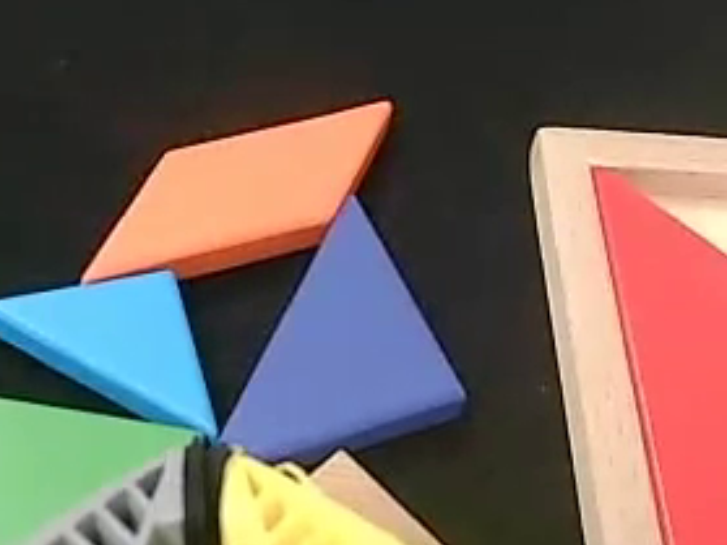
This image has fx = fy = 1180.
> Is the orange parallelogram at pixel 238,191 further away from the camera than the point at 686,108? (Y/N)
N
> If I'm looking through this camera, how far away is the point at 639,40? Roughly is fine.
It's roughly 0.26 metres from the lens.
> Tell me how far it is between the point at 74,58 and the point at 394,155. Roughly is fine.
Approximately 0.07 metres.
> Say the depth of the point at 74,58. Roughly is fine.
0.23 metres, roughly.
